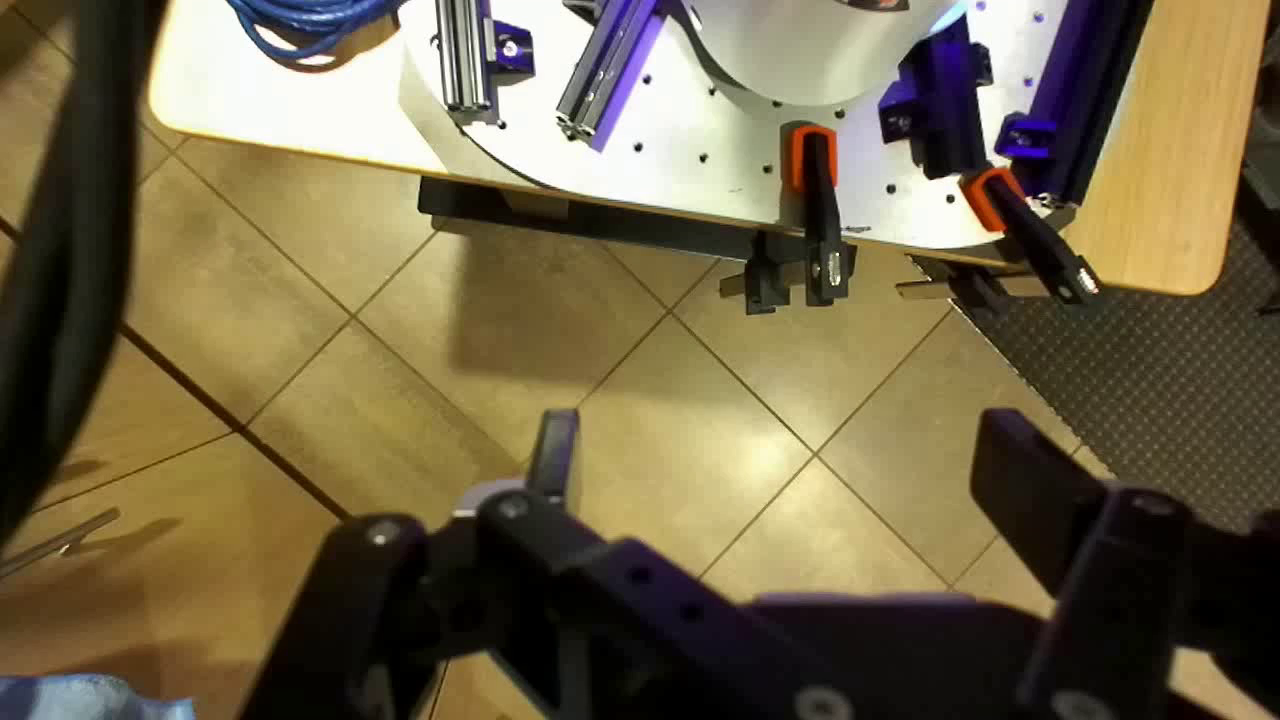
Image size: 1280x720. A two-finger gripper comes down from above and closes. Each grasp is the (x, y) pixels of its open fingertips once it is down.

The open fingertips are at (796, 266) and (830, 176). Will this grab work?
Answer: No

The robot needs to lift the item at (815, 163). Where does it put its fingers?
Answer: [[780, 222], [845, 216]]

